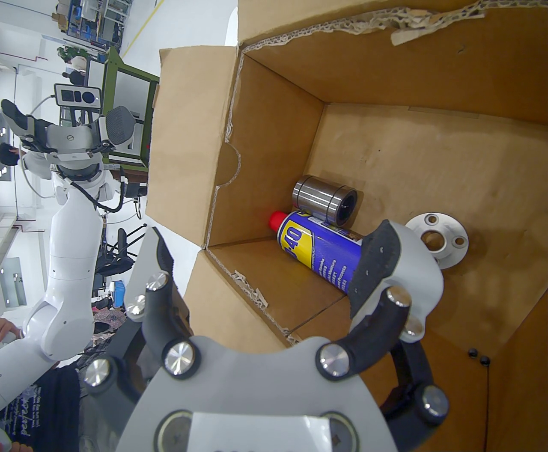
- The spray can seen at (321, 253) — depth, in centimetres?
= 24.0
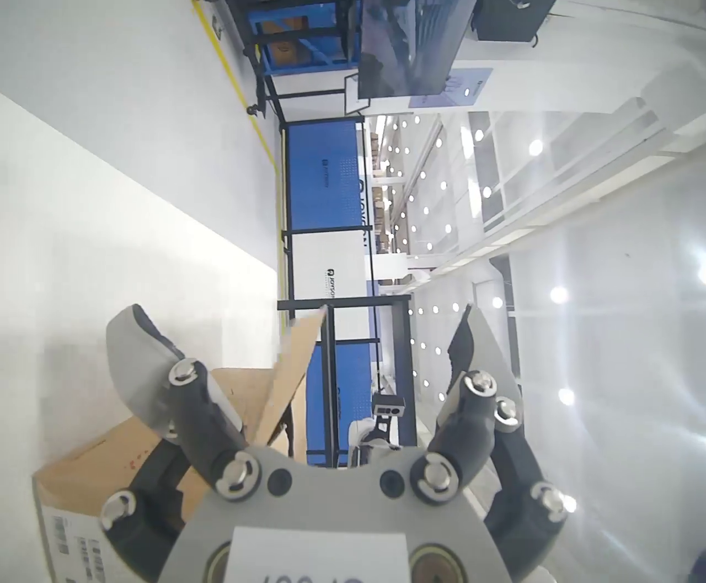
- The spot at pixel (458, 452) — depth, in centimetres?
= 6.2
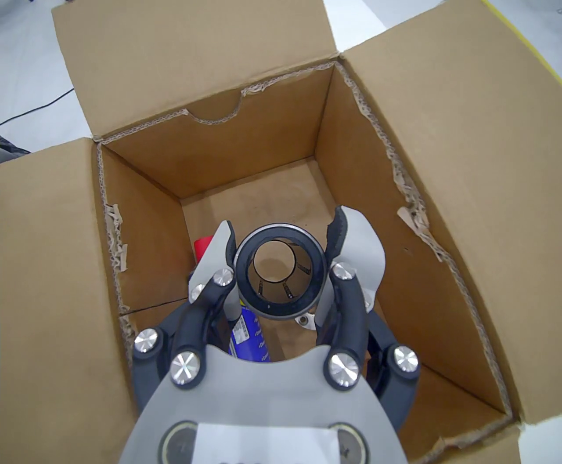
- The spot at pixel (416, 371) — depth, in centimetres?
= 6.5
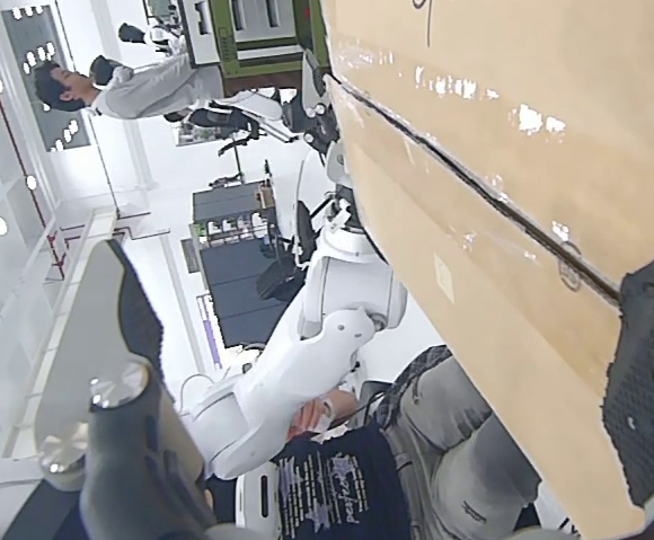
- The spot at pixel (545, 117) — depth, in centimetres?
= 13.3
